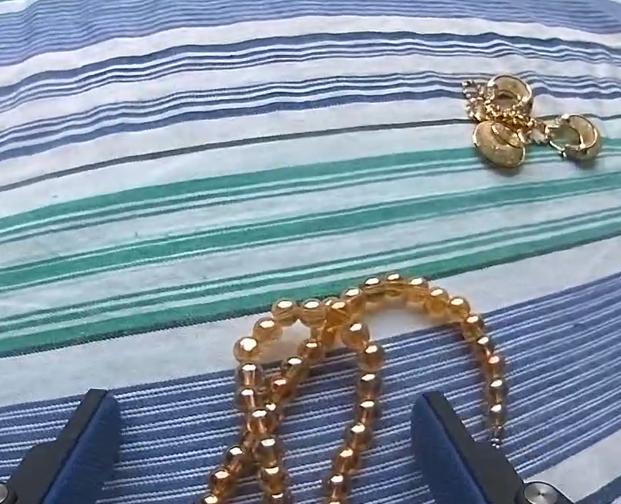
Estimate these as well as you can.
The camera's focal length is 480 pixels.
estimated 3D distance, point [273, 105] to point [363, 201] - 5.2 cm.
distance from camera to point [154, 425] - 11.3 cm.
more distant of point [301, 9] / point [423, 284] - Point [301, 9].
depth order point [558, 137] vs point [527, 326] - farther - Point [558, 137].
distance between point [301, 9] and point [527, 326] - 17.0 cm.
straight-line distance point [558, 137] to point [423, 284] - 10.9 cm.
point [273, 105] depth (from camera) - 17.2 cm.
